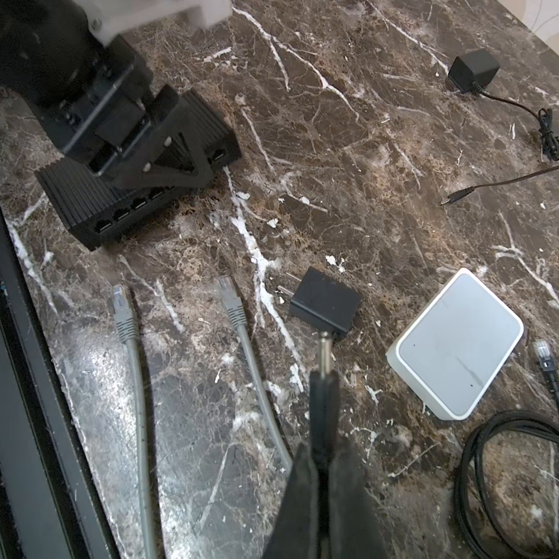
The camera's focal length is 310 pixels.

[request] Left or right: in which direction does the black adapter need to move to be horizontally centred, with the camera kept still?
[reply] Left.
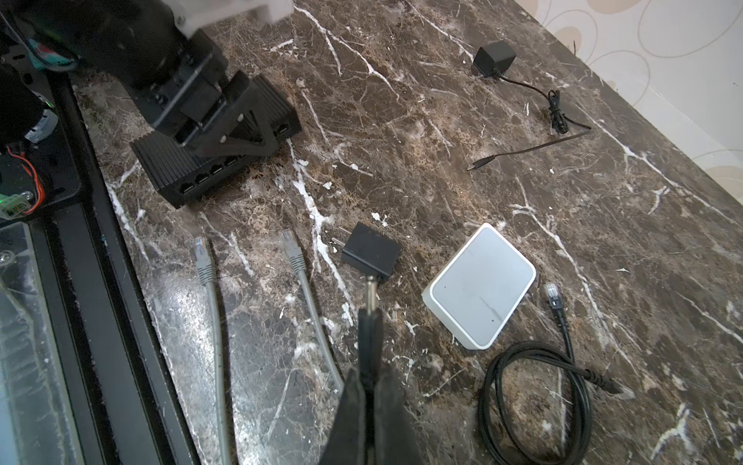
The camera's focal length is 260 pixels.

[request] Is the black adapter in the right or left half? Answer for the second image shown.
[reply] Right.
